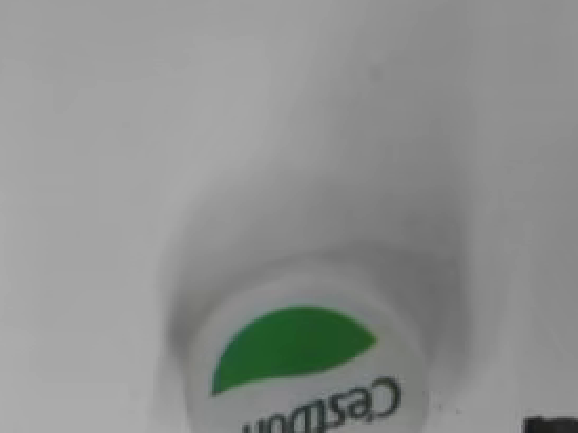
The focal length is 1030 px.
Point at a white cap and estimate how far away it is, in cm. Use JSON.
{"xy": [307, 387], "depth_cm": 12.4}
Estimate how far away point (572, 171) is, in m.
0.128
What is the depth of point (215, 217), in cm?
13.4
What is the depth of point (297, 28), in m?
0.128
